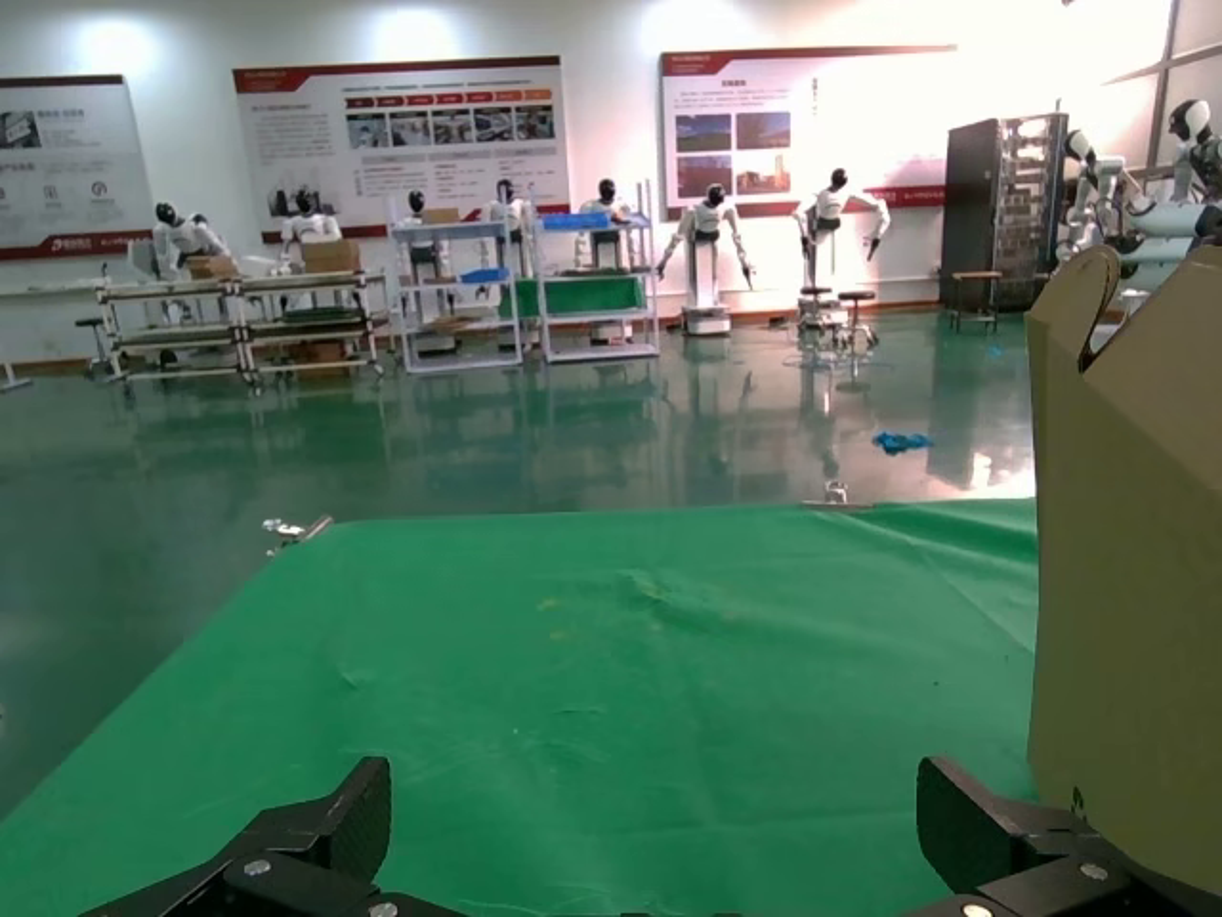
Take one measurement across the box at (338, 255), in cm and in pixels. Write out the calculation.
Real span ~ 38.2 cm
Opposite edges: (302, 255), (359, 255)
Span in pixels = 359 - 302 = 57 px
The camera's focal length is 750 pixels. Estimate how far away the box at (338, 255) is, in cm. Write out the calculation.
Depth = focal length * real span / span in pixels = 750 * 38.2 / 57 = 502.6 cm
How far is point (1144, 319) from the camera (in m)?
0.285
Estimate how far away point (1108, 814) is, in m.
0.332
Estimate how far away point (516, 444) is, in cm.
359.5
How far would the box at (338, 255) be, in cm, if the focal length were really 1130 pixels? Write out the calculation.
Depth = focal length * real span / span in pixels = 1130 * 38.2 / 57 = 757.3 cm
